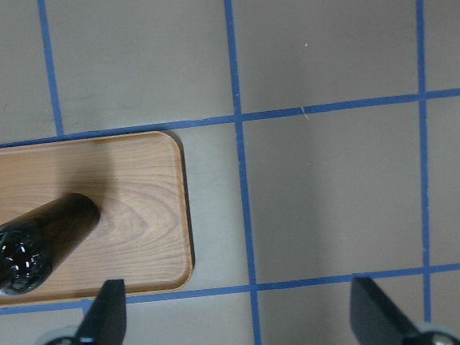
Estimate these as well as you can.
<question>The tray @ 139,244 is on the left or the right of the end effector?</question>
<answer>Left, that's it.</answer>
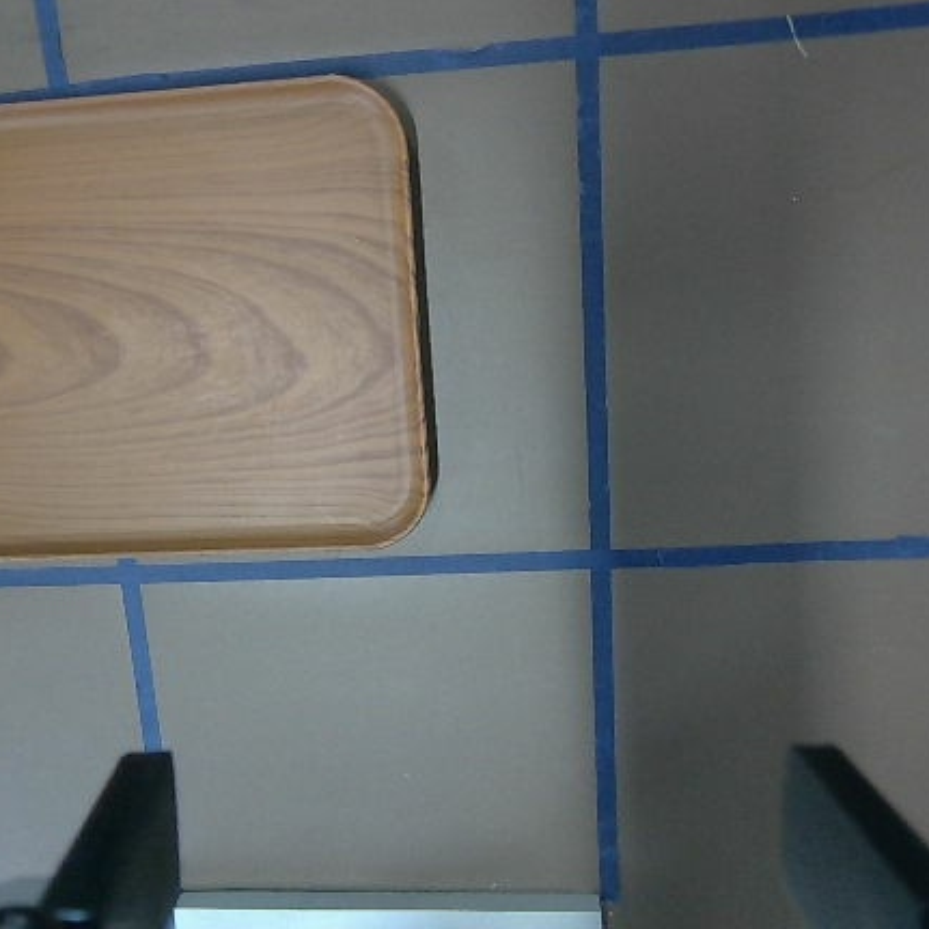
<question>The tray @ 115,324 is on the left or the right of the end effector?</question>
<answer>Left, that's it.</answer>
